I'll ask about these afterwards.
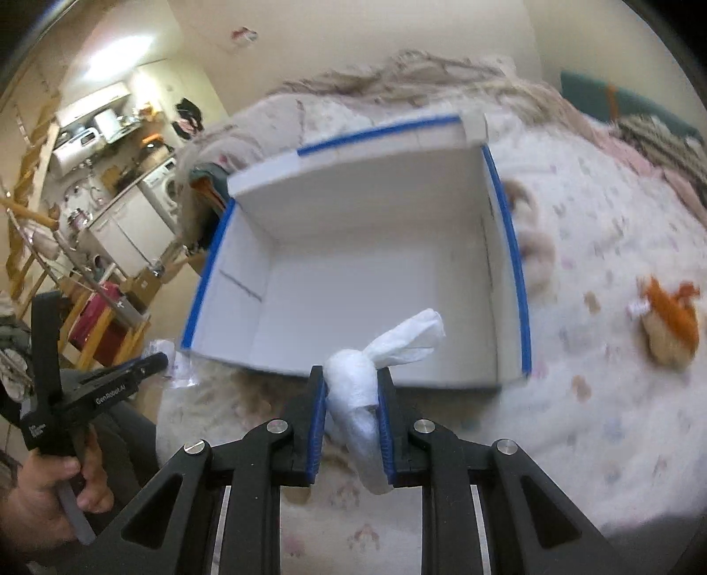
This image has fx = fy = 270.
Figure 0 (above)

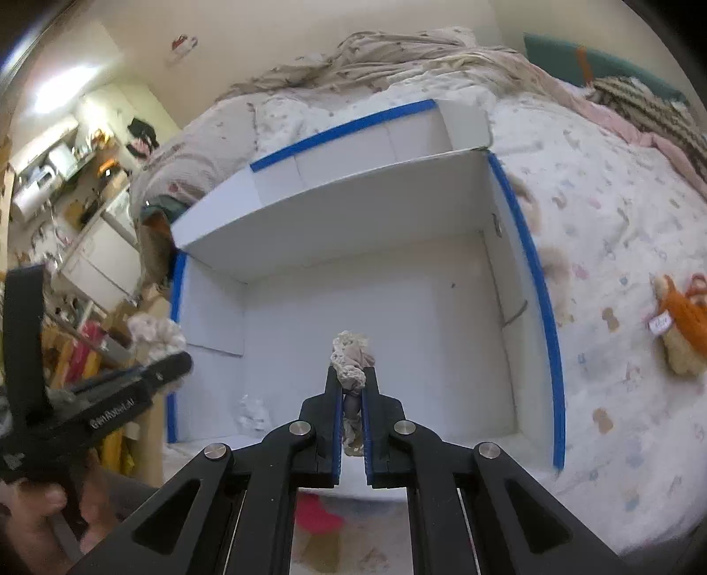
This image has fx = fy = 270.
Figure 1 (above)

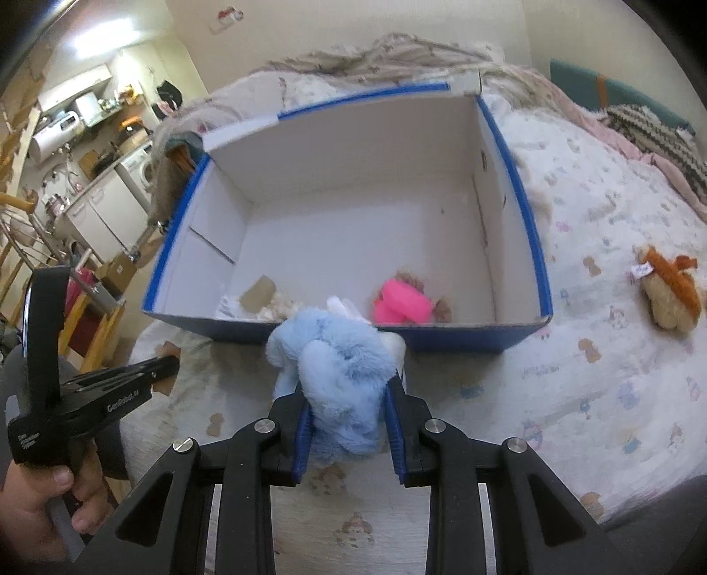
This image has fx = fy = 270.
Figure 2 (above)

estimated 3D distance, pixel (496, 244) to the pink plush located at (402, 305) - 11cm
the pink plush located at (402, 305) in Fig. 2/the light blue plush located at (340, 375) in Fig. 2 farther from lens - the pink plush
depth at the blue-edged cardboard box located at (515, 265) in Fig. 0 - 17cm
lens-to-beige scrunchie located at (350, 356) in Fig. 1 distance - 11cm
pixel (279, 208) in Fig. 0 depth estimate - 36cm
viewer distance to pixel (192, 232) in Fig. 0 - 74cm
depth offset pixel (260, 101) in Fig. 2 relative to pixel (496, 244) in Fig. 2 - 47cm
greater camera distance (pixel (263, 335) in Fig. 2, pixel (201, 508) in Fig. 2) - pixel (263, 335) in Fig. 2
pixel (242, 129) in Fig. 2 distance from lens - 35cm
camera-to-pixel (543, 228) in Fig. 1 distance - 29cm
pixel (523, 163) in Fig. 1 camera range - 39cm
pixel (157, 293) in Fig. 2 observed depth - 23cm
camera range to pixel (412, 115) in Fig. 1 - 34cm
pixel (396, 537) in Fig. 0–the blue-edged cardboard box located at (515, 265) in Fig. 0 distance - 25cm
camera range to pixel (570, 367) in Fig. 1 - 20cm
